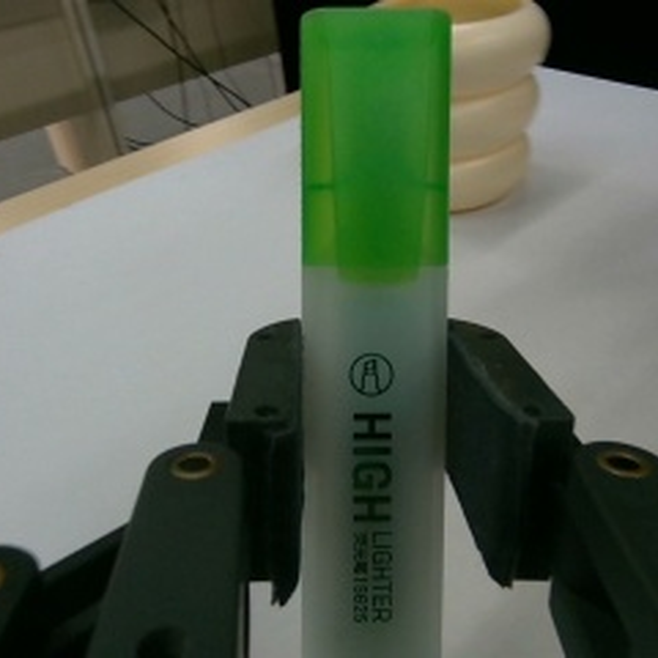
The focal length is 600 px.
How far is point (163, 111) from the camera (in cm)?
212.0
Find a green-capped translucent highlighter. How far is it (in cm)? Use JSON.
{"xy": [374, 50], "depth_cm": 7.5}
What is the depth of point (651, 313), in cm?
26.2
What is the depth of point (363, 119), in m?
0.076
